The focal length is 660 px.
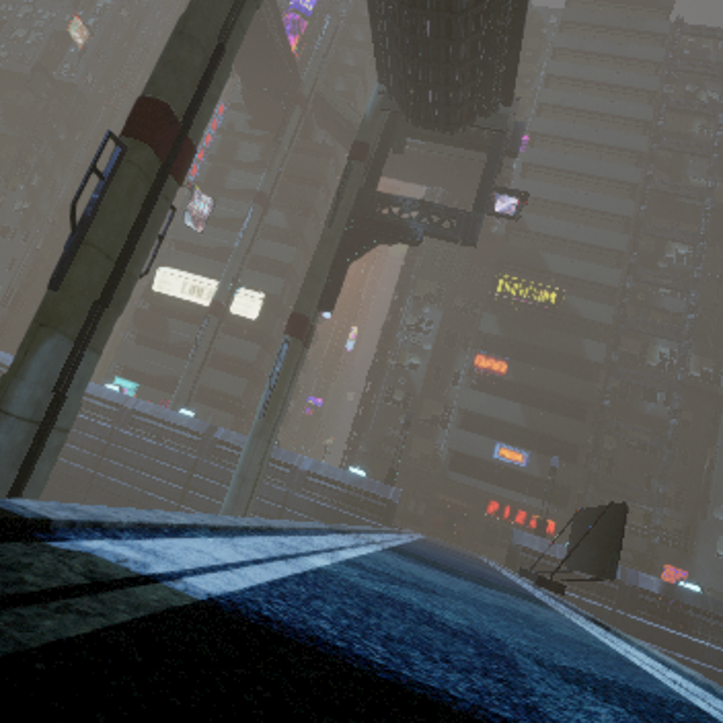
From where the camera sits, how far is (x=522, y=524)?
49.5 metres

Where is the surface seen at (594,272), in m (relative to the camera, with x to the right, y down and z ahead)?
(17.57, -7.01, 50.59)

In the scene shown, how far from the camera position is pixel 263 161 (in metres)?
58.4

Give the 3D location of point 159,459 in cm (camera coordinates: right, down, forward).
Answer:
(-1252, 579, 4106)

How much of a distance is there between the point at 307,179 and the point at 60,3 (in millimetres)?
36691

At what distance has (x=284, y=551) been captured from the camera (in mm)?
5313

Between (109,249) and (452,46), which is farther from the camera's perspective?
(452,46)

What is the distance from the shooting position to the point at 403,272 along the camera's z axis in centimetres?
5543

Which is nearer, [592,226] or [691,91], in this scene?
[592,226]

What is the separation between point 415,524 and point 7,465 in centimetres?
4128

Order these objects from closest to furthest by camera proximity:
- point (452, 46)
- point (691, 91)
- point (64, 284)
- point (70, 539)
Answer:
point (70, 539) → point (64, 284) → point (452, 46) → point (691, 91)

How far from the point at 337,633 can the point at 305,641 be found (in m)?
0.41

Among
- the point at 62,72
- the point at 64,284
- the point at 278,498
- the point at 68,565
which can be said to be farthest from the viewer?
the point at 62,72

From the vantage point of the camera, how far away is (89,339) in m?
13.6

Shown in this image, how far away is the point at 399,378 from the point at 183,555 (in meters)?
48.5

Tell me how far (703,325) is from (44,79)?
211 ft

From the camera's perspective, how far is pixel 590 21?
55764 millimetres

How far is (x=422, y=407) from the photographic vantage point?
52.7m

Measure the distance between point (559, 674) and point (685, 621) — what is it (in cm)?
3733

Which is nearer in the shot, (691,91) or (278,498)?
(278,498)

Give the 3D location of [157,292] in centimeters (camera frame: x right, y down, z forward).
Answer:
(-1782, -609, 5587)

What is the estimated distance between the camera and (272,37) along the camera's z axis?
45.1 metres

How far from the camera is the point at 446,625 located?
4528 millimetres
